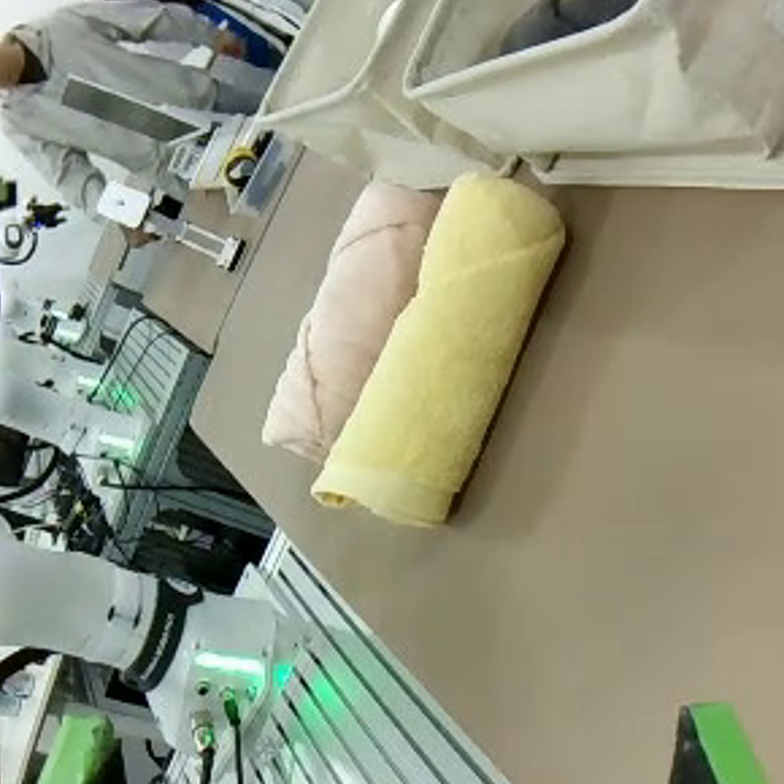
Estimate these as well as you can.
Q: In this image, is the yellow towel at (404, 450) narrower than 3 cm?
A: Nope.
Q: Whats the length of the yellow towel at (404, 450)
Answer in centimeters. Answer in a sentence.
A: I'd say 20.8 cm.
Q: Tell me which of the pink towel at (369, 279) and the yellow towel at (404, 450) is more distant from the lens. Answer in a sentence.
A: The pink towel lies farther out.
